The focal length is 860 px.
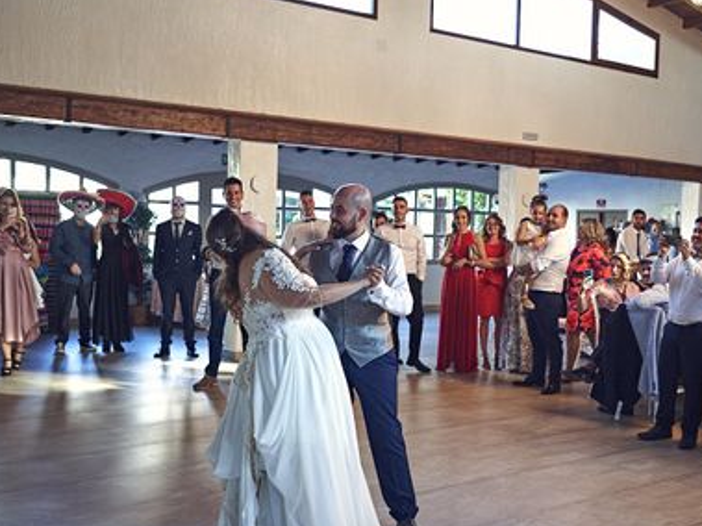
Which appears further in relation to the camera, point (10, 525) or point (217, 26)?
point (217, 26)

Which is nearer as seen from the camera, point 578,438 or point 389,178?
point 578,438

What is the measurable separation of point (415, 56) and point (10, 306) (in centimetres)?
505

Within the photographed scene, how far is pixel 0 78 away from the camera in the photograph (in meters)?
7.86

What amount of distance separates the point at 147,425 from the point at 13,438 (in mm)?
818

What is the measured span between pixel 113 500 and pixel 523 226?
183 inches

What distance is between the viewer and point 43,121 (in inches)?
320

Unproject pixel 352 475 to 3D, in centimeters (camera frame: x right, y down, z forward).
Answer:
(1, 83, 336)

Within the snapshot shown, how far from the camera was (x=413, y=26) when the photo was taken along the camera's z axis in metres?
9.89

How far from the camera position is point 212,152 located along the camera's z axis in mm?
13724

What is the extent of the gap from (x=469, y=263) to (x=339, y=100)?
2428mm

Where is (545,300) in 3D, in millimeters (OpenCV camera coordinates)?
(1684, 328, 7323)

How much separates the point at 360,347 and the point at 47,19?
5.80 metres

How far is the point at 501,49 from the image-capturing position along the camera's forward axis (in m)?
10.6

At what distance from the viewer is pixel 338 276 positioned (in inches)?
137

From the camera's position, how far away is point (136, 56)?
27.5 ft

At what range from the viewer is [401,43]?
9804 mm

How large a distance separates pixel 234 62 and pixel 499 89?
11.5 ft

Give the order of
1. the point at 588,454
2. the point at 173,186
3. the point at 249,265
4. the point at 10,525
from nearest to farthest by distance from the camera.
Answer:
the point at 249,265 → the point at 10,525 → the point at 588,454 → the point at 173,186

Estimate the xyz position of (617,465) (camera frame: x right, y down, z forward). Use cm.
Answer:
(157, 120, 494)

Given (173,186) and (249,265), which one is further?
(173,186)

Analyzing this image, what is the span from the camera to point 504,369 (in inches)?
332

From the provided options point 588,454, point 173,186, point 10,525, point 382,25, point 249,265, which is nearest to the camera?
point 249,265
